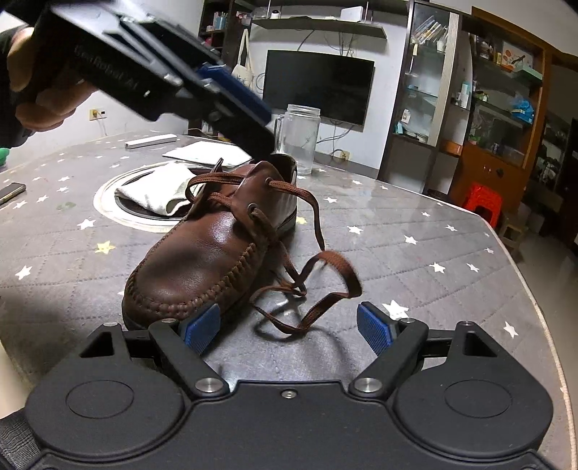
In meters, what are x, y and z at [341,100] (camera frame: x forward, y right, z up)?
(2.130, 0.475, 1.229)

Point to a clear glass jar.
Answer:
(300,137)

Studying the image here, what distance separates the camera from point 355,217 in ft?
1.310

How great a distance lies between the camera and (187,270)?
0.168 m

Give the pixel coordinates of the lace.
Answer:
(325, 286)

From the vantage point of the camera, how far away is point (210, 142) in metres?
0.712

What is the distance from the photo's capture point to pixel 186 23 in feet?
6.106

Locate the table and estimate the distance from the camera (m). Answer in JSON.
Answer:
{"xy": [415, 253], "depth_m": 0.330}

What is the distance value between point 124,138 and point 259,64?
2.125m

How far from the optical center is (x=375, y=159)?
88.78 inches

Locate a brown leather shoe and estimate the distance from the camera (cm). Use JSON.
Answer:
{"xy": [202, 260], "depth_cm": 17.8}

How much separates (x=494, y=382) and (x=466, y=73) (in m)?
2.412

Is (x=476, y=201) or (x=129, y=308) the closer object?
(x=129, y=308)

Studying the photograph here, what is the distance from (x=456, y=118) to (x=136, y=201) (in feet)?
7.446

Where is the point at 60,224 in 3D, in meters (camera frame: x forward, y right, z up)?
(0.264, -0.301, 0.021)

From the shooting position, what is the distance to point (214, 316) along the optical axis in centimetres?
11.8

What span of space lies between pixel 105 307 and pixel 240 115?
0.180 meters

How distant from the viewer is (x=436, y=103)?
1.582 meters

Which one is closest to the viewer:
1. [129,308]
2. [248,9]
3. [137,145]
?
[129,308]

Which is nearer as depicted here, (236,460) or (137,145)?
(236,460)

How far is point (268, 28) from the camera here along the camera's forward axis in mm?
2071

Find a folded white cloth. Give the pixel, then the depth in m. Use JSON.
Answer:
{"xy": [155, 193], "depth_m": 0.355}
